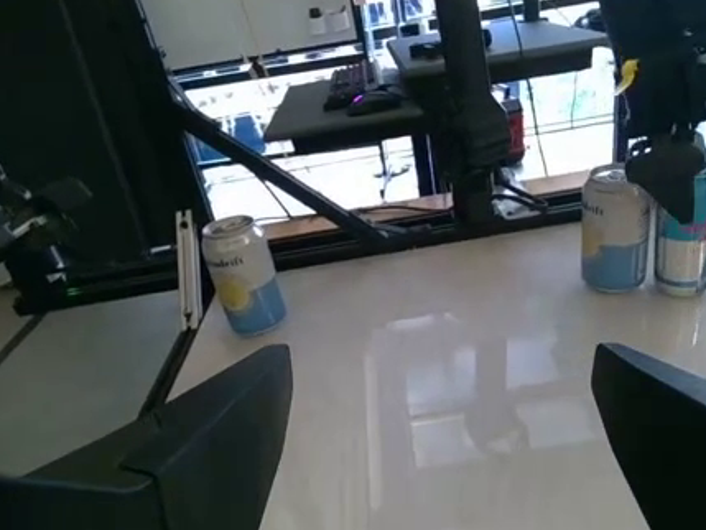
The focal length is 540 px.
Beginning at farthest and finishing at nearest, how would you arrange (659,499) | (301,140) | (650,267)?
1. (301,140)
2. (650,267)
3. (659,499)

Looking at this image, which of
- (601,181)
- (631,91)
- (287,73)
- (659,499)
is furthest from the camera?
(287,73)

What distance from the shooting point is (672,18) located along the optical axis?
0.371 meters

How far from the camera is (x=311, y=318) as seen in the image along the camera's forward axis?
61.4 cm

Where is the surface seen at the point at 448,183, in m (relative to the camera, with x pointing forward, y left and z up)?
(0.697, -0.127, 0.107)

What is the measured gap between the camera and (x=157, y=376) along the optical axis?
577 millimetres

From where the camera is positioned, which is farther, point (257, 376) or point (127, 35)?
point (127, 35)

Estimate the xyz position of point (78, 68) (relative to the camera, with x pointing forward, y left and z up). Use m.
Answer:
(0.653, 0.319, 0.230)

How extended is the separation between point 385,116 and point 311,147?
18.8 cm

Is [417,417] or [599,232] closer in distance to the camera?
[417,417]

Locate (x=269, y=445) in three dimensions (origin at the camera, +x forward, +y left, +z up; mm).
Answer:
(94, 14, -31)

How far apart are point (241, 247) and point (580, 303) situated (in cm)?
35.5

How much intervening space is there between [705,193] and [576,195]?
0.903ft

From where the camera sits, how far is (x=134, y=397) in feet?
1.805

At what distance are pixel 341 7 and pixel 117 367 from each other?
293.5 cm

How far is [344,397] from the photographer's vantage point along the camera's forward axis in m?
0.486

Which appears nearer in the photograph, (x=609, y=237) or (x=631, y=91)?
(x=631, y=91)

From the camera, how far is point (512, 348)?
0.498 m

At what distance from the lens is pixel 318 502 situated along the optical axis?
1.280ft

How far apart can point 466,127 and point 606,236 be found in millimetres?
214

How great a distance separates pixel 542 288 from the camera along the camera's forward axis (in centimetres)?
57.5

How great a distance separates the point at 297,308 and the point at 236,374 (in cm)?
55.5

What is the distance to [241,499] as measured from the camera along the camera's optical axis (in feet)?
0.271
